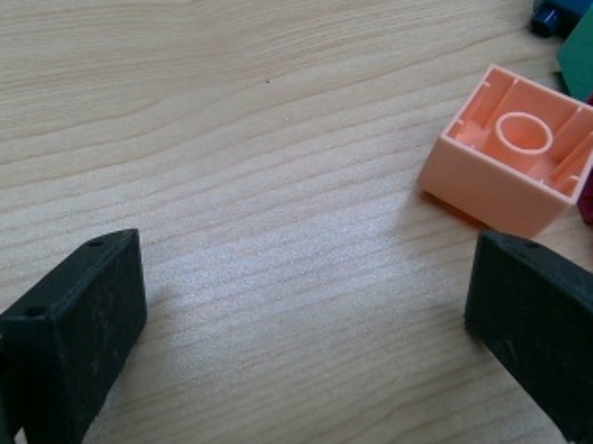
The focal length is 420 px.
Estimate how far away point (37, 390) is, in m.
0.060
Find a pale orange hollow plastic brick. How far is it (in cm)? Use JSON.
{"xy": [518, 146], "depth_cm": 10.7}
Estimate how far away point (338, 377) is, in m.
0.096
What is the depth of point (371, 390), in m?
0.095
